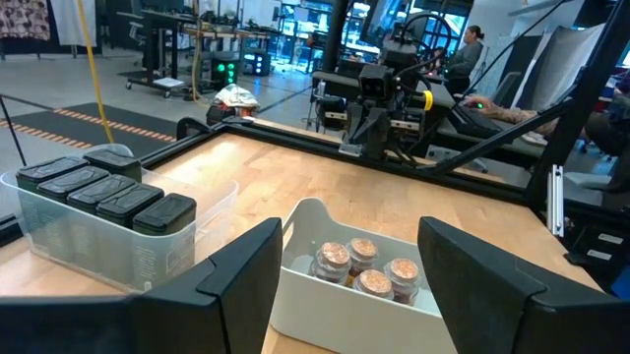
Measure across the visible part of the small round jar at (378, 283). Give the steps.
Actual size ≈ 3.2 cm
Endpoints: (357, 277), (392, 288)
Size in the image = √((392 - 357)² + (288 - 277)²) = 37 px
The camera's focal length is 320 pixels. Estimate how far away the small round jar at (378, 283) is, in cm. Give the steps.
Distance from the camera = focal length × actual size / size in the image = 320 × 3.2 / 37 = 27.7 cm
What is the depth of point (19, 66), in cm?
416.7
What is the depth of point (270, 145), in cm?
75.3
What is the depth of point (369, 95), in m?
0.551
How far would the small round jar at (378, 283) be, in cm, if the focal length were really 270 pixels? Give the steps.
Distance from the camera = focal length × actual size / size in the image = 270 × 3.2 / 37 = 23.4 cm
